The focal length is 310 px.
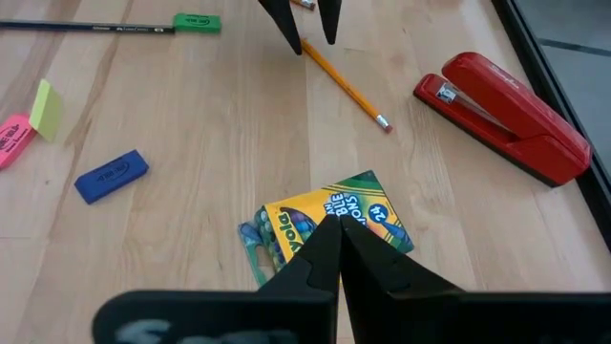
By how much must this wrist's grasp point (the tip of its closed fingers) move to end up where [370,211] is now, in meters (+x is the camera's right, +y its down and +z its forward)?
(0.039, 0.012, 0.134)

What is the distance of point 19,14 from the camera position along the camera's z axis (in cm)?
29.6

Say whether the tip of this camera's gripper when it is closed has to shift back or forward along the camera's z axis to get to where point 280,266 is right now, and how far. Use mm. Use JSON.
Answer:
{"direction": "forward", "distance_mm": 108}

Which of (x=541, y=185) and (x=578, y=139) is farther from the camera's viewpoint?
(x=541, y=185)

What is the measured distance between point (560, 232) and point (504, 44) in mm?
274

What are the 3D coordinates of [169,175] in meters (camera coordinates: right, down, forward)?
(-0.114, 0.002, 0.253)

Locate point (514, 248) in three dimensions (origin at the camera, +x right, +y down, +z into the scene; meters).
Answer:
(0.191, 0.070, 0.284)

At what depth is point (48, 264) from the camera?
20.9cm

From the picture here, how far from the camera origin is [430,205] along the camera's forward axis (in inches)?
11.33

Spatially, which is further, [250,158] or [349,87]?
[349,87]

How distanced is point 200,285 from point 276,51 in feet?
0.82

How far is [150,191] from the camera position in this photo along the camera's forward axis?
0.801 ft

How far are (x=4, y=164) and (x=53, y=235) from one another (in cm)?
7.0

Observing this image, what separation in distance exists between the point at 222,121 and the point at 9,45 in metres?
0.20

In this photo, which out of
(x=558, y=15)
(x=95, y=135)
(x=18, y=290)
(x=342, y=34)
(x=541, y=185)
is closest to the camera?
(x=18, y=290)

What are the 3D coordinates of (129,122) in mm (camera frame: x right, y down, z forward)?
(-155, -44, 267)

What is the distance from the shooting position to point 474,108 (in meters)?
0.33

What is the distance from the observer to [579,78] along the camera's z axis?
1889 millimetres

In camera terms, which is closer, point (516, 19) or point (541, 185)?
point (541, 185)

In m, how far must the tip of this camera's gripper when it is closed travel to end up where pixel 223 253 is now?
0.15

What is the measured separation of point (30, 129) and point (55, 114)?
0.02m

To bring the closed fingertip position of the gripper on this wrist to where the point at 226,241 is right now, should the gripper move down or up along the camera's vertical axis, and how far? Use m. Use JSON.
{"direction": "down", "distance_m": 0.034}

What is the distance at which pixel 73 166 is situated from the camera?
0.24 meters

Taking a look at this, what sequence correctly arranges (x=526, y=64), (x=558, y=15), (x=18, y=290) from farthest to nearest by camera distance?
(x=558, y=15) → (x=526, y=64) → (x=18, y=290)

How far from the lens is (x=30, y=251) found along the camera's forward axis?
210mm

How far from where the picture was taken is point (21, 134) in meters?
0.24

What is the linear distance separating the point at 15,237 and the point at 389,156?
30.4 cm
